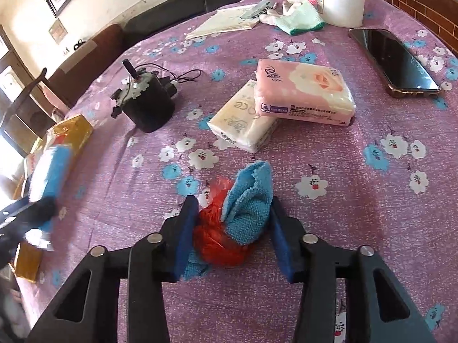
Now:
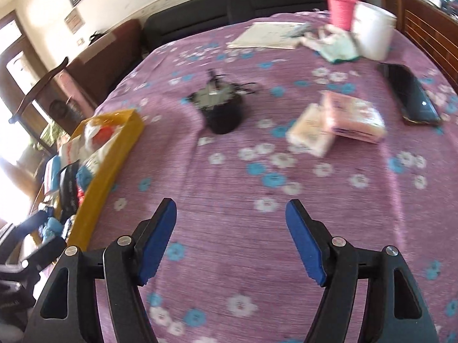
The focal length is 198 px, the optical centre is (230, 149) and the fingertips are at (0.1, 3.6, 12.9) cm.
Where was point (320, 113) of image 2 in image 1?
[253, 90]
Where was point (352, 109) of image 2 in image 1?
[297, 77]
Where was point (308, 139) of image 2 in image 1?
[234, 128]
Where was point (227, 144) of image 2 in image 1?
[151, 143]
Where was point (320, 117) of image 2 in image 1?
[253, 95]
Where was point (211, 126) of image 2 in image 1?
[136, 124]
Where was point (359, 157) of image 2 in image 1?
[315, 148]
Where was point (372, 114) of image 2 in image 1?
[334, 83]
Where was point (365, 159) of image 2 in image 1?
[324, 151]
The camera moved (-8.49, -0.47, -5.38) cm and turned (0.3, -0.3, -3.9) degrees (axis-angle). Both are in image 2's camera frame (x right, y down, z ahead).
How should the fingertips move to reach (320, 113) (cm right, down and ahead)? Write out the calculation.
Same point in image 1: (253, 90)
Lens distortion: too large to triangulate
Depth ≈ 22.6 cm
Right of the camera ≈ 11.3 cm
Down from the camera ≈ -4.6 cm
Offset = (right, down, depth) - fingertips = (11.3, -4.6, 22.6) - (0.1, 3.6, 12.9) = (11.2, -8.2, 9.7) cm
Between the fingers? no
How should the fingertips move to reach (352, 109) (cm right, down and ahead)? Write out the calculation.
Same point in image 1: (297, 77)
Lens distortion: too large to triangulate
Depth ≈ 19.4 cm
Right of the camera ≈ 14.1 cm
Down from the camera ≈ -4.7 cm
Offset = (right, down, depth) - fingertips = (14.1, -4.7, 19.4) - (0.1, 3.6, 12.9) = (14.0, -8.3, 6.5) cm
Between the fingers? no
